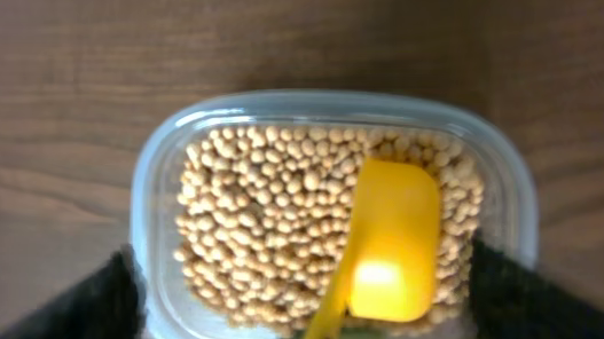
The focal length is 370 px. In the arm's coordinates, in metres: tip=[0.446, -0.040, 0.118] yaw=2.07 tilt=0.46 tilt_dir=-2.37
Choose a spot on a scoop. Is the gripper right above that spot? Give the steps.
Scoop: at (392, 243)
Going straight down, the gripper lands at: (310, 226)
Offset right in the image ≈ 0.033 m
Offset up in the image ≈ -0.002 m
Image right, in the arm's axes = (cos(yaw), sin(yaw)) = (cos(2.07), sin(2.07)) = (-0.479, 0.878)
Image up, in the arm's axes = (-sin(yaw), cos(yaw)) = (-0.878, -0.479)
Move = offset right × image right + offset up × image up = 0.033 × (-0.479, 0.878) + (-0.002) × (-0.878, -0.479) = (-0.014, 0.030) m
New position = tip + move = (0.446, -0.040) + (-0.014, 0.030) = (0.432, -0.010) m
Distance to move = √((-0.014)² + 0.030²) = 0.033 m
Lined up (within 0.02 m)? 0.033 ≥ 0.02, so no
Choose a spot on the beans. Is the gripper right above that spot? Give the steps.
Beans: at (259, 218)
Going straight down, the gripper lands at: (310, 226)
Offset right in the image ≈ -0.022 m
Offset up in the image ≈ 0.004 m
Image right, in the arm's axes = (cos(yaw), sin(yaw)) = (cos(2.07), sin(2.07)) = (-0.479, 0.878)
Image up, in the arm's axes = (-sin(yaw), cos(yaw)) = (-0.878, -0.479)
Move = offset right × image right + offset up × image up = -0.022 × (-0.479, 0.878) + 0.004 × (-0.878, -0.479) = (0.007, -0.021) m
New position = tip + move = (0.446, -0.040) + (0.007, -0.021) = (0.453, -0.061) m
Distance to move = √(0.007² + (-0.021)²) = 0.022 m
Lined up (within 0.02 m)? 0.022 ≥ 0.02, so no
